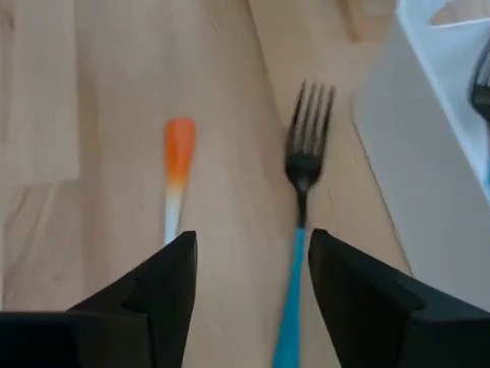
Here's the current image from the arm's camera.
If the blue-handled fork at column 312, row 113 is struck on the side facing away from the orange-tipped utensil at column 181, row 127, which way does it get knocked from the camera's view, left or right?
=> Left.
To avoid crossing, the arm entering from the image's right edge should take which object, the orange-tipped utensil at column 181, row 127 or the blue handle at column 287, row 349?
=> The blue handle.
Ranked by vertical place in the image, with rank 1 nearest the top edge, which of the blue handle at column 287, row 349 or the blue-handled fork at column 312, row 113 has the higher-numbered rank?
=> The blue handle.
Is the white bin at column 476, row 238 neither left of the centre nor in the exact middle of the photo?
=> Yes.
